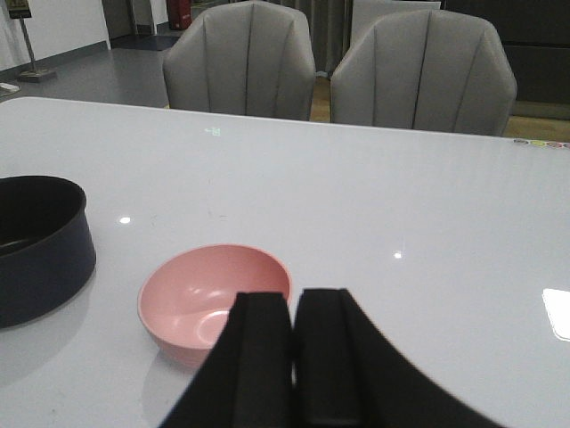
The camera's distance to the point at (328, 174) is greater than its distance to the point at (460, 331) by 28.5 centimeters.
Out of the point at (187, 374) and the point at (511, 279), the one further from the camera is the point at (511, 279).
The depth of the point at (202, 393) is 7.6 centimeters.
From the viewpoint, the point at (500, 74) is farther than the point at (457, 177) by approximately 40.2 centimeters.
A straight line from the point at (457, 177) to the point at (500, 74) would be 55.7 centimeters long.
